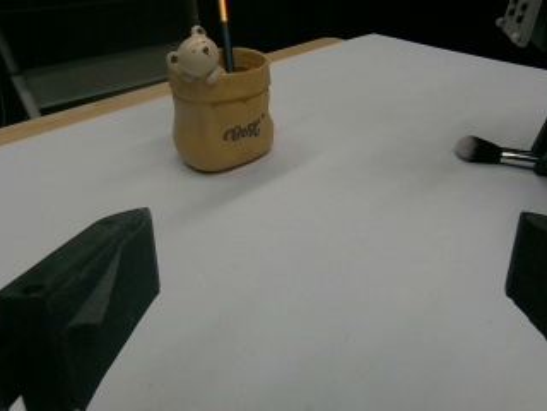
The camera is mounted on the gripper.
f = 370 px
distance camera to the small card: no small card in view
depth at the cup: 27.7 centimeters
